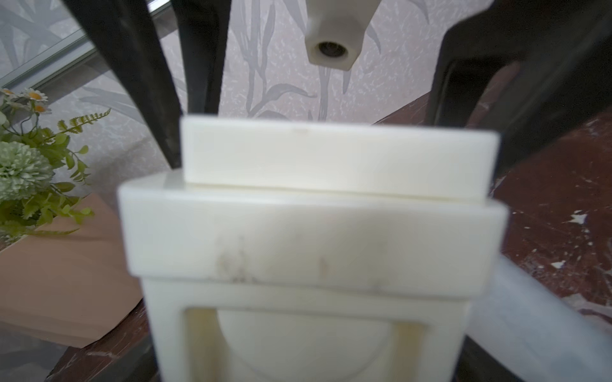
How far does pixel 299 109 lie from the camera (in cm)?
52.3

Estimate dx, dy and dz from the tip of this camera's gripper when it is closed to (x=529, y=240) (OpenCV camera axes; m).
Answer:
(0.189, -0.010, 0.085)

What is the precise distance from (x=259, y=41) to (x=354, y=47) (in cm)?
41.0

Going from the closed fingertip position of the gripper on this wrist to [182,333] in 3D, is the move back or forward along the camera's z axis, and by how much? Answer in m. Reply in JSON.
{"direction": "back", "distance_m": 0.043}

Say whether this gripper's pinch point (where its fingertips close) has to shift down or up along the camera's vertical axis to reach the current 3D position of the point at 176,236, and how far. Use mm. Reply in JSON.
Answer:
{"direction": "up", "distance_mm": 41}

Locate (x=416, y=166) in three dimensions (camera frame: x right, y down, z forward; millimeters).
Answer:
(22, -4, 42)

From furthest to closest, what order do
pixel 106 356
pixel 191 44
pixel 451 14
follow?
pixel 451 14
pixel 106 356
pixel 191 44

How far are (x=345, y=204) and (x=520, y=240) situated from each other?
0.229 metres

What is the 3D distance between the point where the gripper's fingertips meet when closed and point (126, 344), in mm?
385

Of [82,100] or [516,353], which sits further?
[82,100]

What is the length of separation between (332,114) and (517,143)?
1.693 feet

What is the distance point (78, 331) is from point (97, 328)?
0.021 metres

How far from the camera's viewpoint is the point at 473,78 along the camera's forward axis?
8.1 centimetres

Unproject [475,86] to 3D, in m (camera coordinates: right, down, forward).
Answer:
(0.065, -0.037, 0.081)

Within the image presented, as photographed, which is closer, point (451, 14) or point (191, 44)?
point (191, 44)

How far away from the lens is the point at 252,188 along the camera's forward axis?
4.5 centimetres

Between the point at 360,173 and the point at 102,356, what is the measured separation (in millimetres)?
486

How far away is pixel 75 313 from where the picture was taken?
31.9cm

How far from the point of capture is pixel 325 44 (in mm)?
139

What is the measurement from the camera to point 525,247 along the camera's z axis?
178 mm

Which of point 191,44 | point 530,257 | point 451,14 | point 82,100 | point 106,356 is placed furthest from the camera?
point 451,14

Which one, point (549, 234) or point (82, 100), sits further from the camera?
point (82, 100)

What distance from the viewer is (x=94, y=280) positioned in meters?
0.330

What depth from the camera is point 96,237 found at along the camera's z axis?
1.106 ft

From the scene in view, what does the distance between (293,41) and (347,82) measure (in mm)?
152

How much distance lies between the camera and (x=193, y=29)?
84 mm

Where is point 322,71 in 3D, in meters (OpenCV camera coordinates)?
(0.042, -0.260, 0.501)
